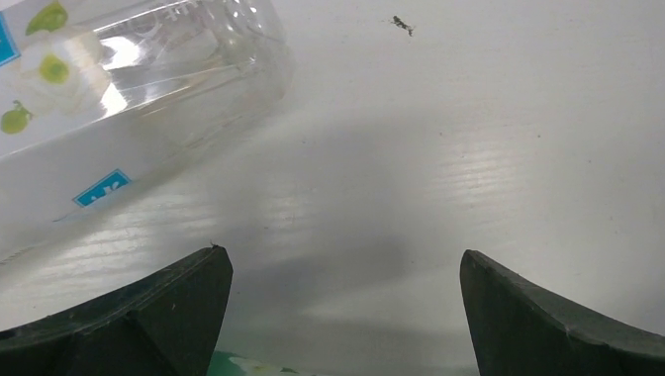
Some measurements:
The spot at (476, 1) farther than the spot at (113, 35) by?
9.6 cm
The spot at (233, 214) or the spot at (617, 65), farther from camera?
the spot at (617, 65)
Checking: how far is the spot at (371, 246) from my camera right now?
20.2 cm
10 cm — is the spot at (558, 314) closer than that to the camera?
yep
